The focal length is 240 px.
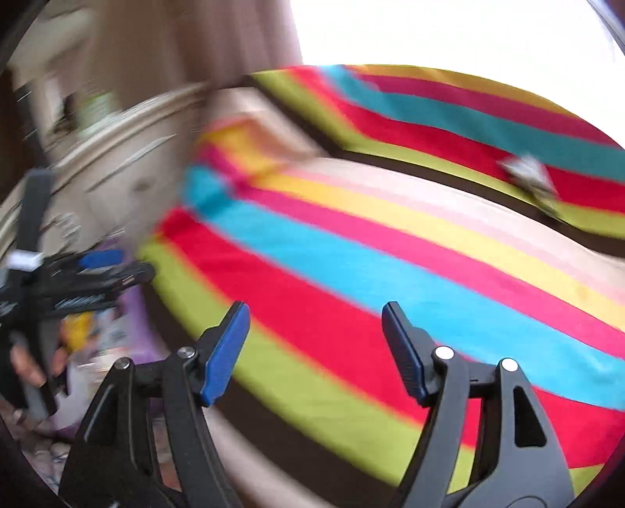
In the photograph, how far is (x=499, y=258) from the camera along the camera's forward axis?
0.197 meters

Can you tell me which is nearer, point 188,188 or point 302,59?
point 188,188

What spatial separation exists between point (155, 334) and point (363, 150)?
43.4 cm

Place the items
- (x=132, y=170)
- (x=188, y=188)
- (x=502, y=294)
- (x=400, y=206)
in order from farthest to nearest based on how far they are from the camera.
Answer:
(x=132, y=170) → (x=188, y=188) → (x=400, y=206) → (x=502, y=294)

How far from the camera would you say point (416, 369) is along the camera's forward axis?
6.6 centimetres

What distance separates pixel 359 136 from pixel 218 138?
26.3 cm

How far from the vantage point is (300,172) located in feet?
1.266

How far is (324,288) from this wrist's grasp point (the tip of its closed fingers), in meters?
0.081

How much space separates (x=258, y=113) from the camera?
322mm

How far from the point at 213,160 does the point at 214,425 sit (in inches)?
13.16

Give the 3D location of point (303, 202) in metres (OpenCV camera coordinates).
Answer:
(-0.015, -0.055, 0.315)

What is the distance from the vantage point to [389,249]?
0.762 ft

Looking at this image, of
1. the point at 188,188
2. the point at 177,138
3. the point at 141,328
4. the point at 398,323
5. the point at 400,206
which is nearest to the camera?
the point at 398,323

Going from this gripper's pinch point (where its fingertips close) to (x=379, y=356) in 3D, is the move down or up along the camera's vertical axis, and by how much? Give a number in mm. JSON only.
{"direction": "down", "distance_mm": 45}

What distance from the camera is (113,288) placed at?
0.386 ft

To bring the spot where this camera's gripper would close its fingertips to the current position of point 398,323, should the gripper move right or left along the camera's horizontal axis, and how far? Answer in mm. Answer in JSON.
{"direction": "right", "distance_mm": 33}

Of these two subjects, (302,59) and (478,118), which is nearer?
(478,118)

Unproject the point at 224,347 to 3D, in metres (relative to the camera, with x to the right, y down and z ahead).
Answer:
(-0.034, 0.039, 0.081)

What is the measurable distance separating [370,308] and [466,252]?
0.120 meters

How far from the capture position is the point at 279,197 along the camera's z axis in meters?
0.333

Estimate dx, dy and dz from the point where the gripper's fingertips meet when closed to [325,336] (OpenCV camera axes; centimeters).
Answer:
(0.7, 3.5, 4.6)

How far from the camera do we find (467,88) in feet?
1.048

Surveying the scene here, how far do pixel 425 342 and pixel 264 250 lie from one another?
207 millimetres

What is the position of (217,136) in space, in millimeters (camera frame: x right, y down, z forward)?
(-147, -163, 318)

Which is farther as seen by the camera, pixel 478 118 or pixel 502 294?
pixel 478 118

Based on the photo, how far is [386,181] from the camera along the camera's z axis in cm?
33.1
